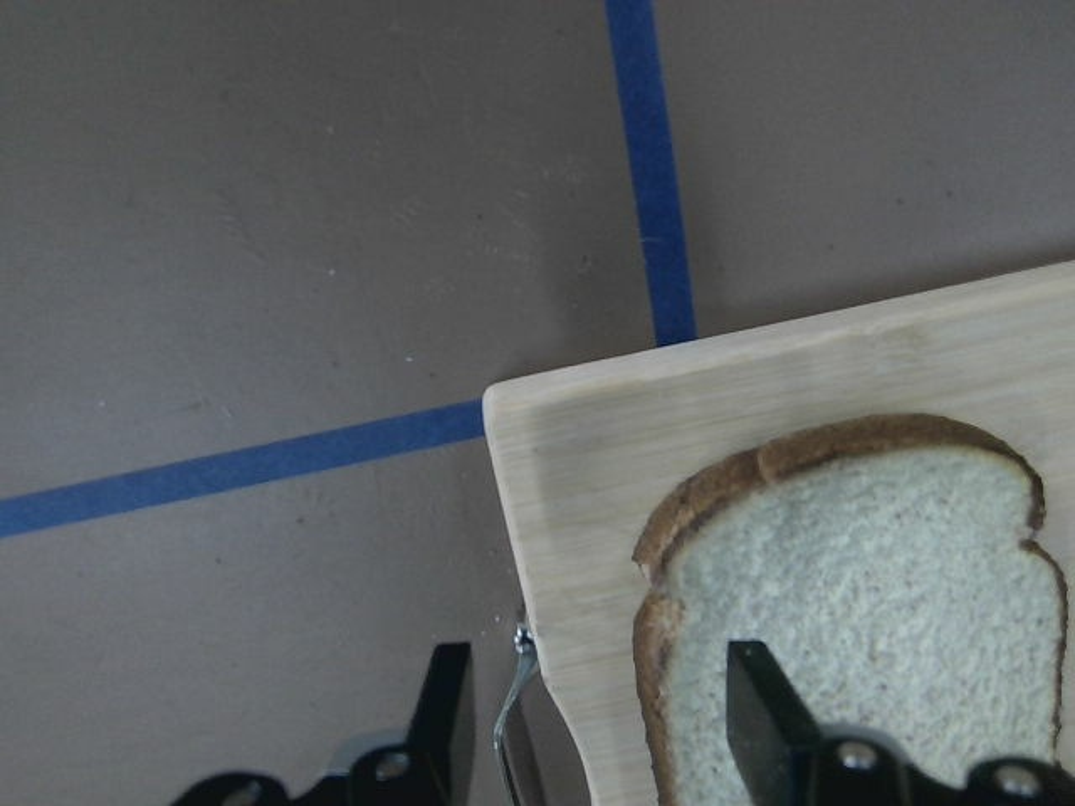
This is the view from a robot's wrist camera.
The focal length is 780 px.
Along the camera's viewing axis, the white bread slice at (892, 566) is 7.2in out.
